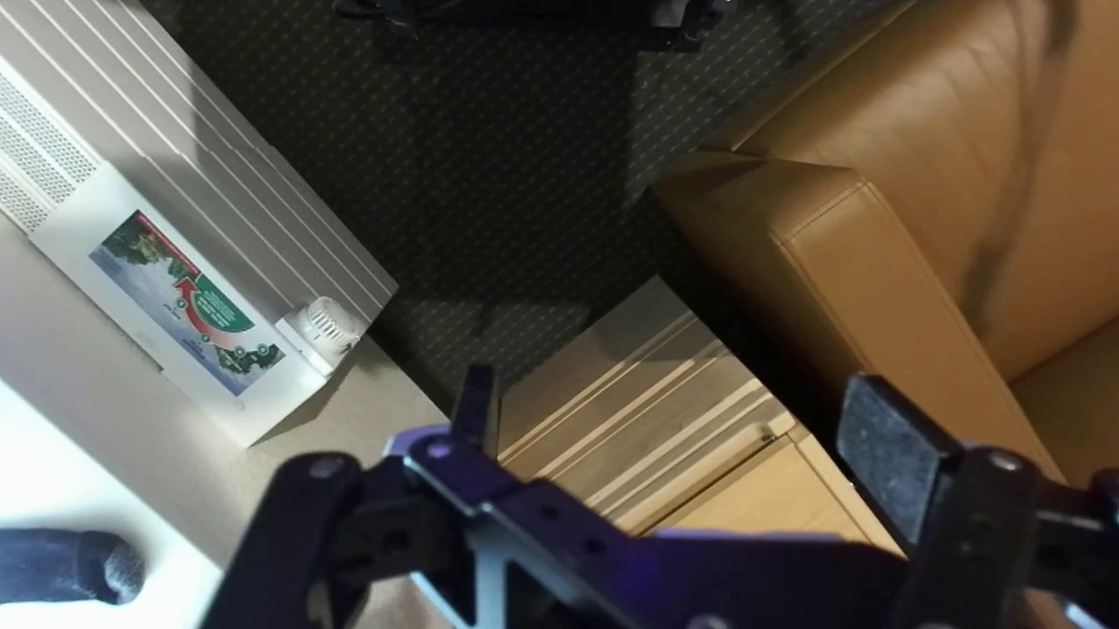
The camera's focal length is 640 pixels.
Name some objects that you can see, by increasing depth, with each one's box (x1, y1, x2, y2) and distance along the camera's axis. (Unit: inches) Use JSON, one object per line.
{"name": "white radiator", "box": [0, 0, 397, 446], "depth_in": 26.0}
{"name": "white radiator thermostat knob", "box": [295, 297, 363, 358], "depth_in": 28.1}
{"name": "wooden cabinet", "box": [499, 280, 897, 551], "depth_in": 31.8}
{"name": "brown leather sofa", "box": [657, 0, 1119, 485], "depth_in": 34.7}

